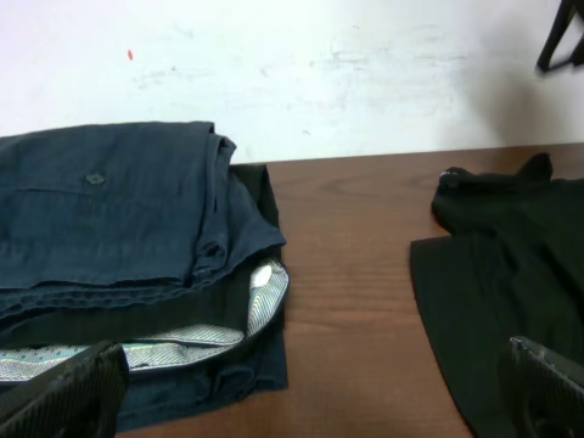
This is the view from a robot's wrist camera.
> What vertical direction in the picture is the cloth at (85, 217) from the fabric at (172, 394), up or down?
up
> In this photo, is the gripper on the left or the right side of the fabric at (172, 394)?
right
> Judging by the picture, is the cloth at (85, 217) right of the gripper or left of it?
left
